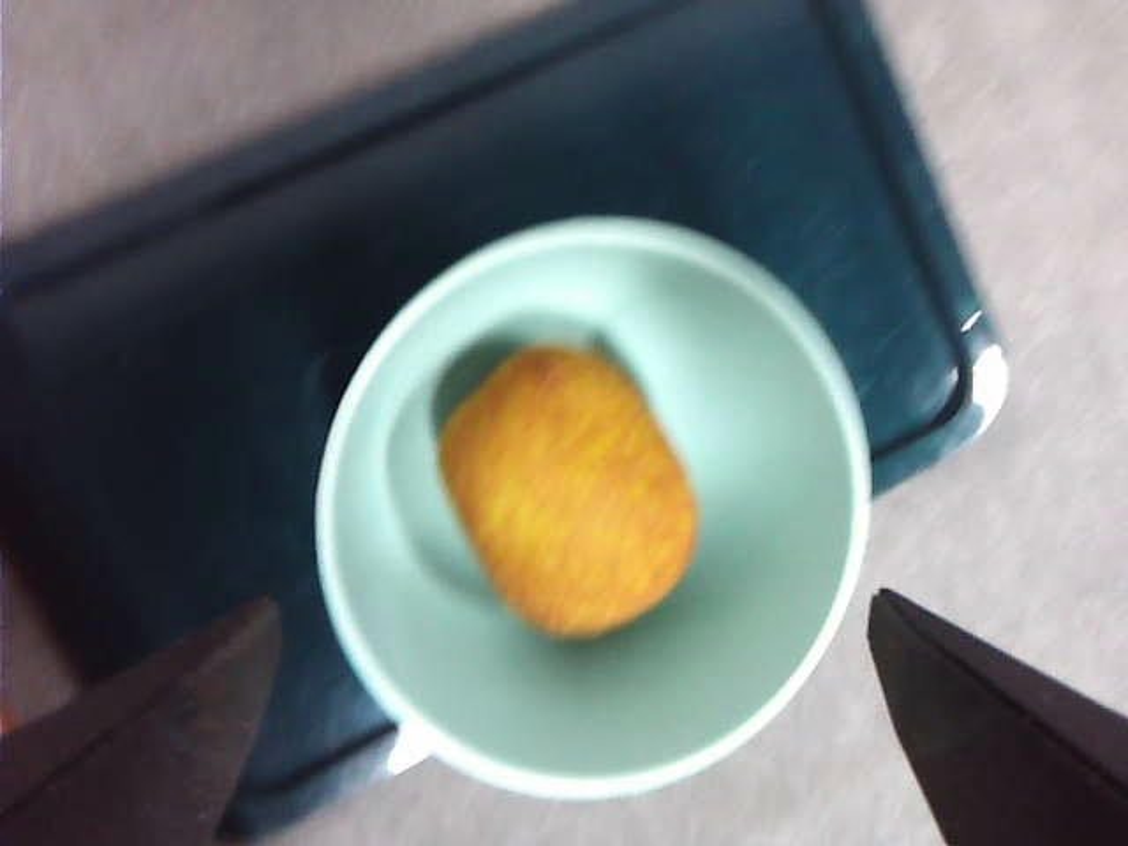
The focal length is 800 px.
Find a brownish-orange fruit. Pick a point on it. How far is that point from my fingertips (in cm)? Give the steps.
Where the fingertips would meet: at (583, 616), depth ≈ 12.3 cm
Brownish-orange fruit: at (561, 471), depth ≈ 18.4 cm
Forward = object depth - fingertip depth = 18.4 - 12.3 = 6.1 cm
Right of the fingertips ≈ -0.5 cm
Down from the fingertips ≈ -1.9 cm
Total distance = √(forward² + right² + down²) = √(6.1² + (-0.5)² + (-1.9)²) = 6.4 cm
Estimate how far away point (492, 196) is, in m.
0.222
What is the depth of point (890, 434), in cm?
24.5
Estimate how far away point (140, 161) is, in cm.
20.9
